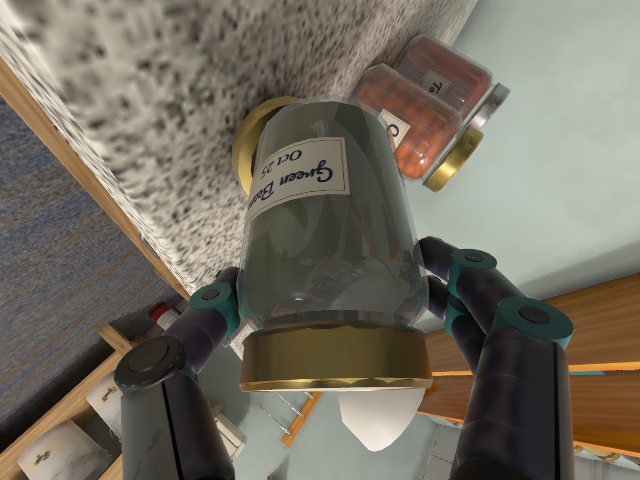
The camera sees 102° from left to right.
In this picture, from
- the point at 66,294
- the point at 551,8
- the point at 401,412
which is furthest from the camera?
the point at 66,294

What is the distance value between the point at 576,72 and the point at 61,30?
0.700 meters

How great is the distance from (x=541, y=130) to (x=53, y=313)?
2014mm

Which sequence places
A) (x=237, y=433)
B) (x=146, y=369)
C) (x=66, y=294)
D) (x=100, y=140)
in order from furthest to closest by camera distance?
(x=237, y=433) → (x=66, y=294) → (x=100, y=140) → (x=146, y=369)

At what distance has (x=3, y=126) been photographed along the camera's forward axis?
0.738 meters

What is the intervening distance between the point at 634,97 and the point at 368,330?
0.693 meters

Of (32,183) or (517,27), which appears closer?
(517,27)

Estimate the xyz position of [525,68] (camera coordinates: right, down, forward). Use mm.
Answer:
(392, -328, 500)

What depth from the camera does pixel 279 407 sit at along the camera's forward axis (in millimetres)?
2180

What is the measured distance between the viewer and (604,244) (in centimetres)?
62.0

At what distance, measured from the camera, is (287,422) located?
7.033ft

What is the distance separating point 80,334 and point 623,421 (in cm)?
241.5

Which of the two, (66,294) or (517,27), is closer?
(517,27)

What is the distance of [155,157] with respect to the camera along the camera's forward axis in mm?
118

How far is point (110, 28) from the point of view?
3.04 inches

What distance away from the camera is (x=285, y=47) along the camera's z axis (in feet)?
0.466

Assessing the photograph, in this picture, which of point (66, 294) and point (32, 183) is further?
point (66, 294)

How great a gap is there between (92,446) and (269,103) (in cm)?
237.9

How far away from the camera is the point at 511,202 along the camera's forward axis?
0.682m

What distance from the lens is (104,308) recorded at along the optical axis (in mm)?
1583

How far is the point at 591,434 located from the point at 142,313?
2462 millimetres

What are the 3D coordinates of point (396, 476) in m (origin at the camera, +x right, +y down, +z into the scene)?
(0.620, 1.917, 2.124)

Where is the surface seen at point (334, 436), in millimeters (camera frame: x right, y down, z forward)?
(120, 1623, 2164)
